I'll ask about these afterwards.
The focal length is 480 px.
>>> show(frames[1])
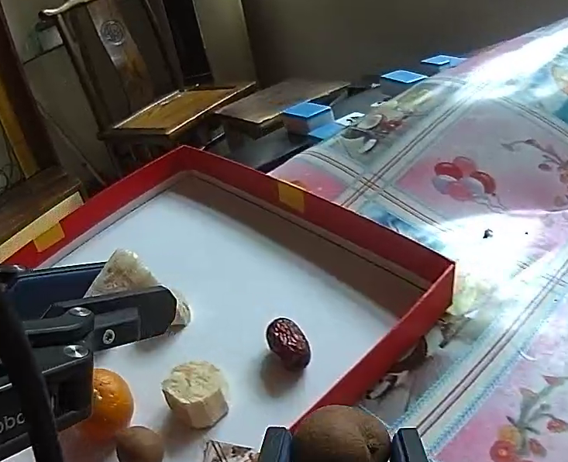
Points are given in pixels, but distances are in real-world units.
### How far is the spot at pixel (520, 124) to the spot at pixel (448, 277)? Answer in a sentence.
A string stretched from the spot at pixel (520, 124) to the spot at pixel (448, 277) would measure 20 cm.

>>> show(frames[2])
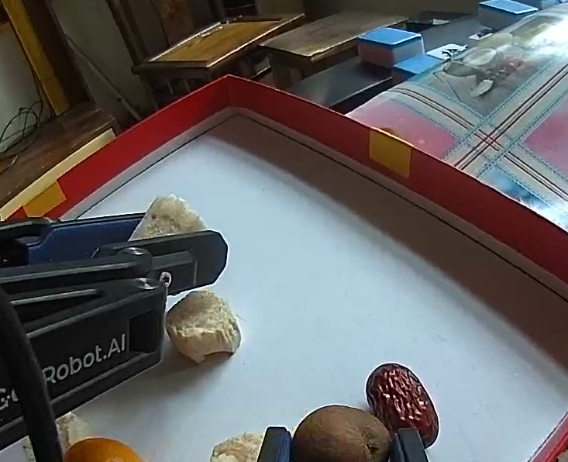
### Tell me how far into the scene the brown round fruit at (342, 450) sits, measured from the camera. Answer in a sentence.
The brown round fruit at (342, 450) is at a depth of 11 cm.

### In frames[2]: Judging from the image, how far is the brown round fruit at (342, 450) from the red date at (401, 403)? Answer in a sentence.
Going straight from the brown round fruit at (342, 450) to the red date at (401, 403) covers 3 cm.

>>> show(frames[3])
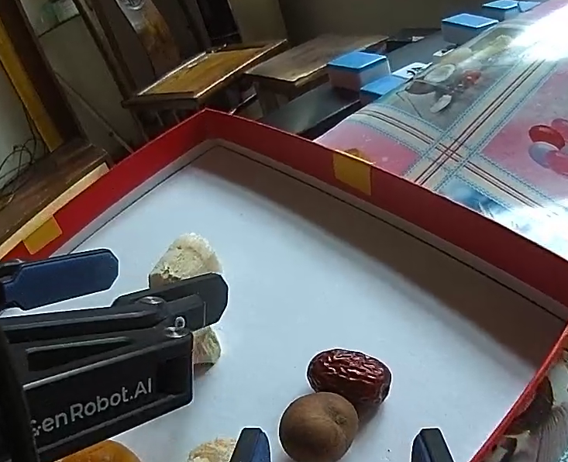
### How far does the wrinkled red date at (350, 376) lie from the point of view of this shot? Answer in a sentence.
The z-distance from the camera to the wrinkled red date at (350, 376) is 15 cm.

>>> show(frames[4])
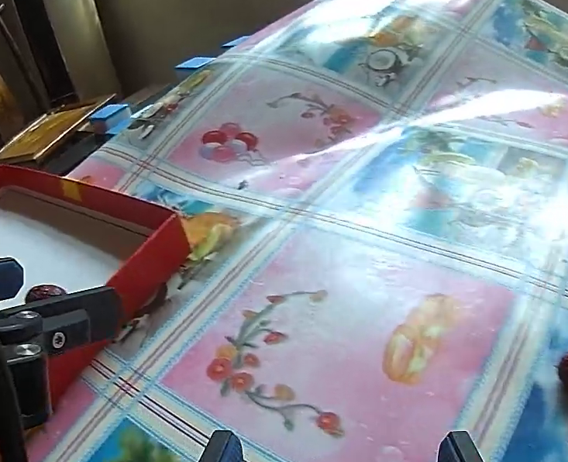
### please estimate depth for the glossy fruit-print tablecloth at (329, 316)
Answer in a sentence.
The distance from the camera to the glossy fruit-print tablecloth at (329, 316) is 22 cm.

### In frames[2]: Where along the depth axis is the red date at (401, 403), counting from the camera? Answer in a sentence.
The camera sees the red date at (401, 403) at a depth of 13 cm.

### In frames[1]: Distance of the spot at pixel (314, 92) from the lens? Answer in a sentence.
Looking through the camera, the spot at pixel (314, 92) is about 146 cm away.

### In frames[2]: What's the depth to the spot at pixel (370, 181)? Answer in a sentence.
The camera is separated from the spot at pixel (370, 181) by 23 cm.

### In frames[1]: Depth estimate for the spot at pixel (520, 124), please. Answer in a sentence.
The estimated depth of the spot at pixel (520, 124) from the camera is 35 cm.

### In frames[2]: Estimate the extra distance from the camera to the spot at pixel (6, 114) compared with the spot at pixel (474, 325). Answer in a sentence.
Subtracting the depth of the spot at pixel (474, 325) from that of the spot at pixel (6, 114) gives 155 cm.

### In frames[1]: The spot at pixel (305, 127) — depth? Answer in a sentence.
From where the picture was taken, the spot at pixel (305, 127) is about 44 cm away.

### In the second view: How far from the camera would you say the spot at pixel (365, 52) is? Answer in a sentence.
The distance from the camera to the spot at pixel (365, 52) comes out to 34 cm.

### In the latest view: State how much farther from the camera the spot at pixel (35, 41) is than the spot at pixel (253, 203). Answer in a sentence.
The depth of the spot at pixel (35, 41) exceeds that of the spot at pixel (253, 203) by 131 cm.

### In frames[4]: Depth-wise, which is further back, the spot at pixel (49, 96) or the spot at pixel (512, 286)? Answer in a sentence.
When the spot at pixel (49, 96) and the spot at pixel (512, 286) are compared by camera distance, the farther is the spot at pixel (49, 96).

